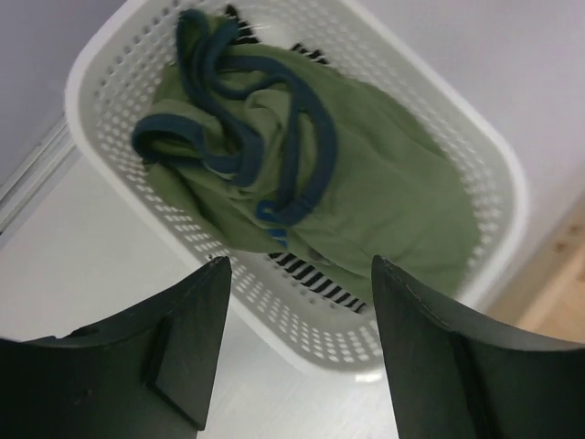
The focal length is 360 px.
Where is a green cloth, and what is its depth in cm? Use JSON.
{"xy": [395, 201], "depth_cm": 27.9}
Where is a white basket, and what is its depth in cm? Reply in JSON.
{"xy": [320, 336], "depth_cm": 31.2}
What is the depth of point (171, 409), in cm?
8.4
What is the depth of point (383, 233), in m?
0.278
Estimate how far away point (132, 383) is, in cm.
6.6
